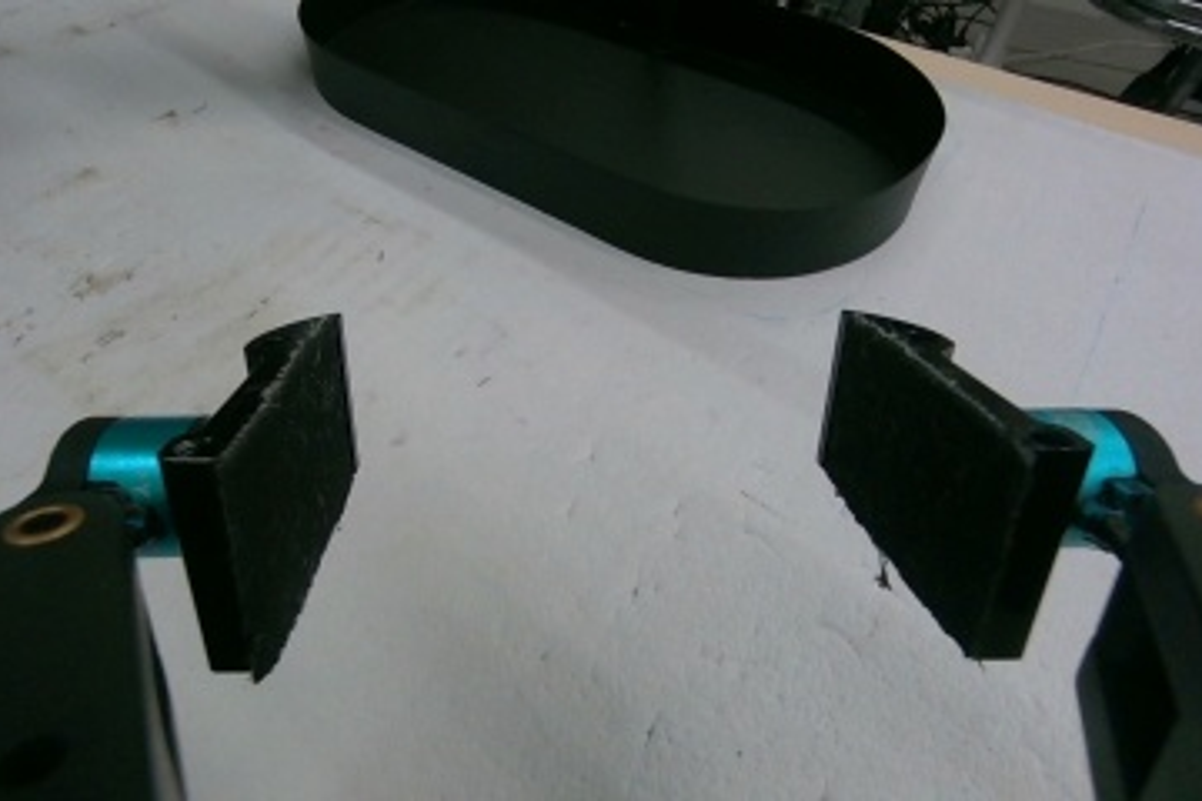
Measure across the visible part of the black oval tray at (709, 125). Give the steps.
True span ≈ 21.5 cm
Edges: (395, 138), (939, 138)
Span in pixels = 939 − 395 = 544 px
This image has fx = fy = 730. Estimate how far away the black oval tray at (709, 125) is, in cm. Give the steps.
Depth = focal length × true span ÷ span in pixels = 730 × 21.5 ÷ 544 = 28.9 cm
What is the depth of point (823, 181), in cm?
28.8
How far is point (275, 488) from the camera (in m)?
0.084
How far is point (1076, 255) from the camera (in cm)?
26.6
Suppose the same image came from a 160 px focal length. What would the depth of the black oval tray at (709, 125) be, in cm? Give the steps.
Depth = focal length × true span ÷ span in pixels = 160 × 21.5 ÷ 544 = 6.3 cm
